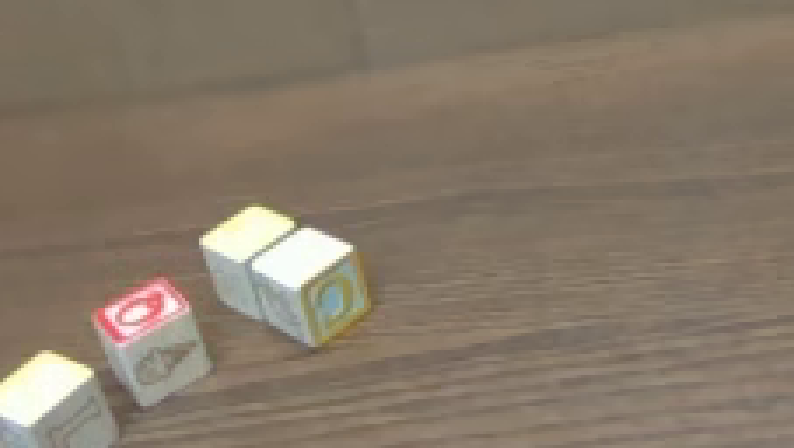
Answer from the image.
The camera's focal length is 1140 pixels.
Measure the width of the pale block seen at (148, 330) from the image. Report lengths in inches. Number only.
1.3
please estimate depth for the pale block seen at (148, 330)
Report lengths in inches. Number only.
16.1
